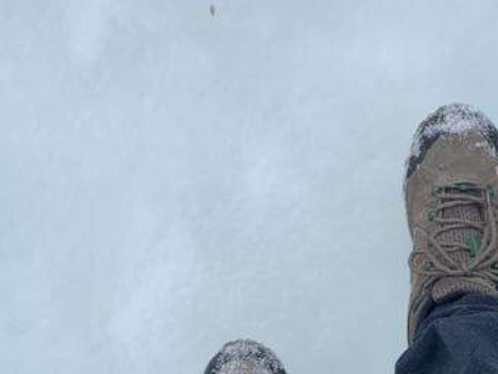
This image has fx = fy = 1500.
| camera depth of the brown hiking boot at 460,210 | 135 centimetres |
